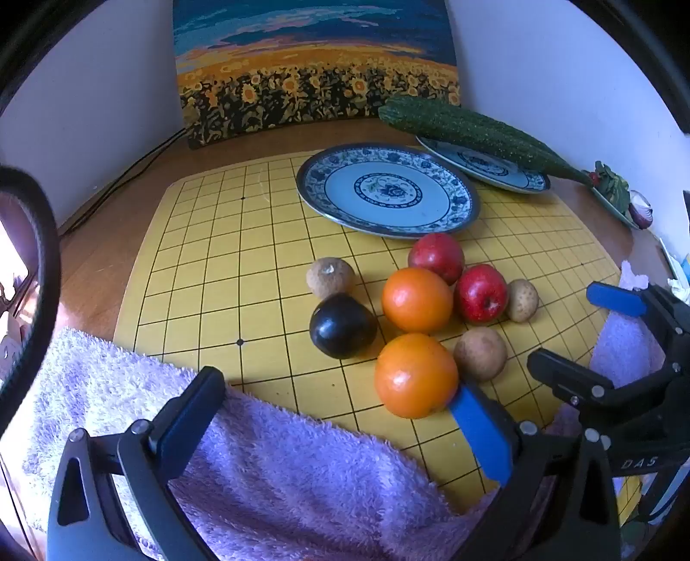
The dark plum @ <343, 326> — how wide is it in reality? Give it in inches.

1.1 in

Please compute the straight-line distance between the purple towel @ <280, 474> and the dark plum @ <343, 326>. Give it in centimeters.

6.6 cm

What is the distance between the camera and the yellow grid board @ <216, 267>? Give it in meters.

0.159 m

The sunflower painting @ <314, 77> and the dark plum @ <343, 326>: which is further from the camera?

the sunflower painting

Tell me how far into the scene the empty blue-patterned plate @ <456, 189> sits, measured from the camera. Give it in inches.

7.9 in

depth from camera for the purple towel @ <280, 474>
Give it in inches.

3.3 in

